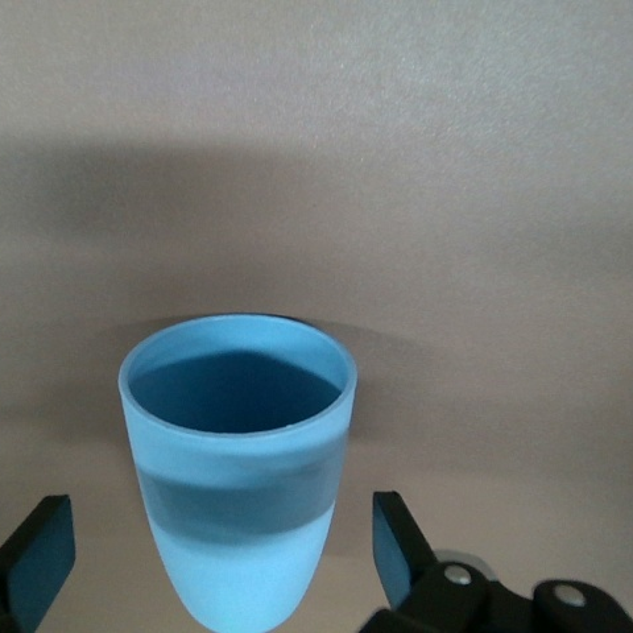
How far should the end effector advance along its axis to be level with the light blue cup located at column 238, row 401? Roughly is fine.
=> 6 cm.
How much should the hand move up or down, in its own frame, to line up with the light blue cup? Roughly is fine.
=> 2 cm up.
